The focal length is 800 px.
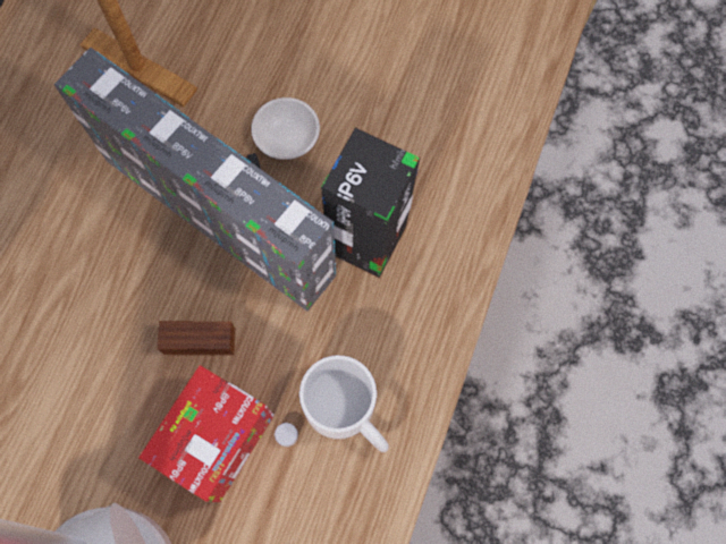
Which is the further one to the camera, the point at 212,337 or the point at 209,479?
the point at 212,337

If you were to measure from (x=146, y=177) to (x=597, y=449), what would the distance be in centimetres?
110.6

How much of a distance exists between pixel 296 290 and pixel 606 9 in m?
1.38

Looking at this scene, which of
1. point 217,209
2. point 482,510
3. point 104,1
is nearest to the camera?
point 217,209

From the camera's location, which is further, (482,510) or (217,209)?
(482,510)

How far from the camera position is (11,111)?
3.286 ft

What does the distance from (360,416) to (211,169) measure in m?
0.32

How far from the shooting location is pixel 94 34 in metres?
1.02

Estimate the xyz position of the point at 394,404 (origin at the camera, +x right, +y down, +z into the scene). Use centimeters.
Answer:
(3.5, 15.0, 90.5)

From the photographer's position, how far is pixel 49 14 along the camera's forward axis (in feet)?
3.42

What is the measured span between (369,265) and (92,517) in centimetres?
39.2

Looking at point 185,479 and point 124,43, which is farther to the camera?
point 124,43

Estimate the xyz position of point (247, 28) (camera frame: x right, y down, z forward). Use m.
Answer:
(-0.150, -0.317, 1.042)

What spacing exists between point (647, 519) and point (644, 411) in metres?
0.21

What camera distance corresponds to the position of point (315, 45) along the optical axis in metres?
1.04

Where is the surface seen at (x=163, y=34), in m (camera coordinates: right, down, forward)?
(-0.258, -0.308, 1.037)

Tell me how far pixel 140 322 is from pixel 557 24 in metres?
0.66

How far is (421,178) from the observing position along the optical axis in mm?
986

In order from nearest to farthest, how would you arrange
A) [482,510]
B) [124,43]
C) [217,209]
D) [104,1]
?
1. [217,209]
2. [104,1]
3. [124,43]
4. [482,510]

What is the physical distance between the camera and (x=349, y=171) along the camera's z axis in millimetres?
766

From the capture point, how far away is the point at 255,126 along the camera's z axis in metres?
0.97

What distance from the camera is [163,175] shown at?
81.9 cm

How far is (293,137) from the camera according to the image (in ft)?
3.26
